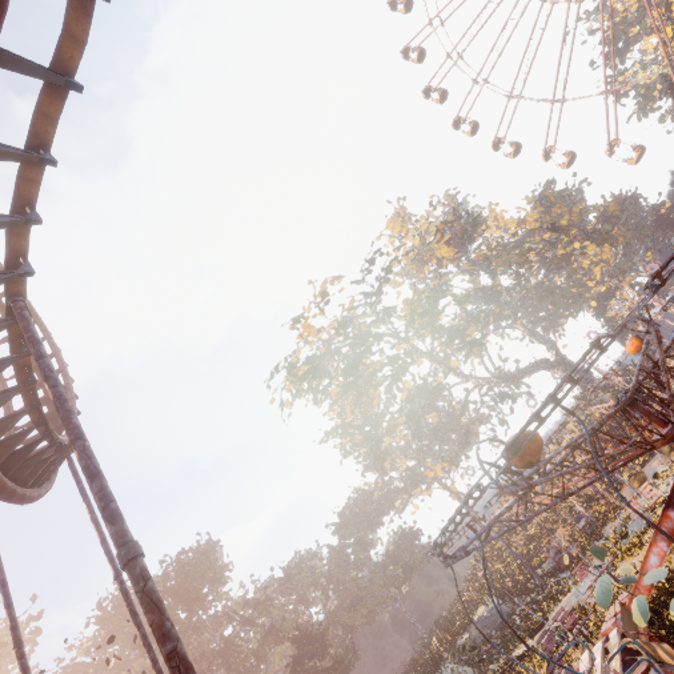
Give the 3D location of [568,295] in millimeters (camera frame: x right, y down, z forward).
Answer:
(32301, -6141, 61017)

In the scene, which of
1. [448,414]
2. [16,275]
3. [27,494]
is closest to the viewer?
[16,275]

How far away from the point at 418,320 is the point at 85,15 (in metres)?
38.1

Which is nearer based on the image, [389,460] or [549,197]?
[389,460]

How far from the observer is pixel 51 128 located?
4675mm

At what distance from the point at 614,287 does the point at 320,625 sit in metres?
56.8

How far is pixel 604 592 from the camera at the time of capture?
7105mm

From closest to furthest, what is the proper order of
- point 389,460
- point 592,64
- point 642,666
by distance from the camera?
point 642,666 < point 389,460 < point 592,64

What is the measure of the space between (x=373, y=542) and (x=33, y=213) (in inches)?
2548

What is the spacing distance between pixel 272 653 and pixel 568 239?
59299 mm

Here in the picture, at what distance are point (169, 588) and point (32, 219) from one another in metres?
60.1

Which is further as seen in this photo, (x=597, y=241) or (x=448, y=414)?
(x=448, y=414)

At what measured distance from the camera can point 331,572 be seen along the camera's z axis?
59.5 metres

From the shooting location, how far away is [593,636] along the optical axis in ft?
41.1

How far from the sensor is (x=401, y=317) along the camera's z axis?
40.0 metres

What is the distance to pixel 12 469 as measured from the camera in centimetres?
823

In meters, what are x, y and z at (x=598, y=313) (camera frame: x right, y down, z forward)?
(39.14, -3.78, 65.62)

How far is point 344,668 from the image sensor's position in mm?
43129

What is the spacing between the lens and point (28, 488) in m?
10.3

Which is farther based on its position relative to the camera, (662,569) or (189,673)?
(662,569)

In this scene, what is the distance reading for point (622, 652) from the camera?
9.87 m

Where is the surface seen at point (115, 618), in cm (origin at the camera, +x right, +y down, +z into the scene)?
(-3257, 4092, 6354)

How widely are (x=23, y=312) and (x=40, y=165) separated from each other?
75.6 inches
